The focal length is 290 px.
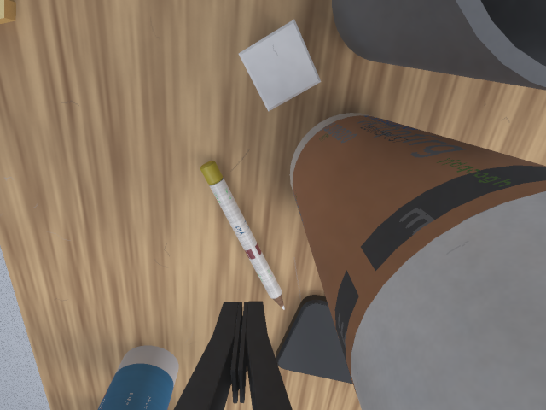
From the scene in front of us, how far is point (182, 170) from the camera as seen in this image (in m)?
0.16

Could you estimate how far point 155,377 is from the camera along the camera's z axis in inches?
7.69

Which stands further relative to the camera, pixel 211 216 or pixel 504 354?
pixel 211 216

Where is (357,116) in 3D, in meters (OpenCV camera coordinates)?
(0.041, -0.043, 0.139)

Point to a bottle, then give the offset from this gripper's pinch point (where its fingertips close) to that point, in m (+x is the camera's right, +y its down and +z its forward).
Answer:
[427, 264], offset (0.038, -0.042, -0.088)

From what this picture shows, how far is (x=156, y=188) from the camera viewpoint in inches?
6.56

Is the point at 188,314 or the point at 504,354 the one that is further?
the point at 188,314

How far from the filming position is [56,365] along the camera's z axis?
8.56 inches

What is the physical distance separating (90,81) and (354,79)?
13.4cm

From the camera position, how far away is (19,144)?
0.504ft

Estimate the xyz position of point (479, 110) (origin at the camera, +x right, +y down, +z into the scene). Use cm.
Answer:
(11.3, -5.2, 15.8)

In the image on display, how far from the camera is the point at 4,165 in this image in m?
0.16

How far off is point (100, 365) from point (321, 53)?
0.26 meters

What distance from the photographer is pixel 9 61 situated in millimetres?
138

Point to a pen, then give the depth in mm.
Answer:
(241, 230), 170 mm

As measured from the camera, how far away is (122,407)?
173 millimetres

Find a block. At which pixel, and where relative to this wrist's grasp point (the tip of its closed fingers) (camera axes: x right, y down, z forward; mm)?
(280, 66), offset (17, -110, -12)

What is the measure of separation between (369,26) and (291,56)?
0.120 feet

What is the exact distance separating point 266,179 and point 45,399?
1515mm
